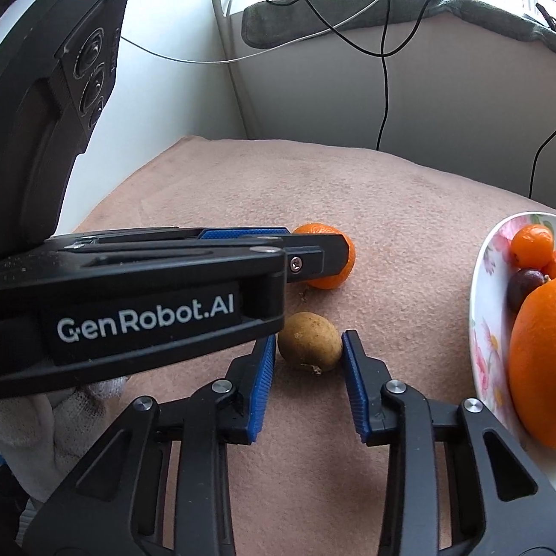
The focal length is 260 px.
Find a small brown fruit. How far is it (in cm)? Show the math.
Position in the image: (309, 340)
Edge pixels: (302, 366), (320, 316)
Size in pixels = √((320 − 302)² + (366 − 316)²) = 53 px
Physical size ≈ 2.3 cm
Depth = focal length × physical size / size in pixels = 260 × 2.3 / 53 = 11.3 cm
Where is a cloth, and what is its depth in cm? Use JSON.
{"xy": [306, 491], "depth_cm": 8.2}
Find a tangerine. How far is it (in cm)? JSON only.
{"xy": [530, 242], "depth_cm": 9.9}
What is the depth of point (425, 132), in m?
0.30
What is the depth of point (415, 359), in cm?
11.5
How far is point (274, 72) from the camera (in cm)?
33.4
